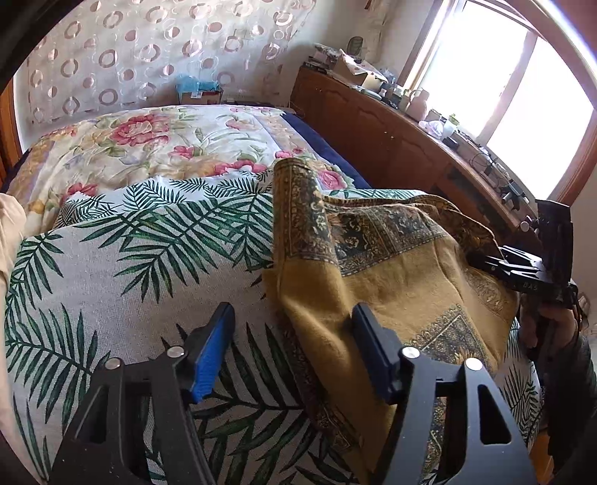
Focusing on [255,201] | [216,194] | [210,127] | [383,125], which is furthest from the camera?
[383,125]

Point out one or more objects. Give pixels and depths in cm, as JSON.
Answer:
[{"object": "palm-leaf bedspread", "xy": [123, 261], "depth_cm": 12.2}, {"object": "scarf", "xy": [392, 284], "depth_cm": 15.1}]

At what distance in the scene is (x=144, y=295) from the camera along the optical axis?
115mm

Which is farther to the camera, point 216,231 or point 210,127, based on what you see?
point 210,127

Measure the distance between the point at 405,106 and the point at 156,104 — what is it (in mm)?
1799

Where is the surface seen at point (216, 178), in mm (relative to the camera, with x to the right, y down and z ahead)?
(-204, -194, 577)

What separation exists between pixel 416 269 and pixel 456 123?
152.1cm

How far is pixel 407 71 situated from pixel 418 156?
2.919ft

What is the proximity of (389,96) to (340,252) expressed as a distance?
172.2cm

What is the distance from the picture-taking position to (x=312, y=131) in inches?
41.91

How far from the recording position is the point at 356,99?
49.26 inches

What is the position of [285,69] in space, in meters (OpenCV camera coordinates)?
(-0.063, -1.519, 1.500)

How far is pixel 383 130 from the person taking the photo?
117.7 cm

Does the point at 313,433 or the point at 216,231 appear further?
the point at 216,231

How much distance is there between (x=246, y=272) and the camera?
0.15 metres

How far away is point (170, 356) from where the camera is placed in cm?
6.9

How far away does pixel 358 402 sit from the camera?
83mm

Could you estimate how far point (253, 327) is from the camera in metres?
0.13
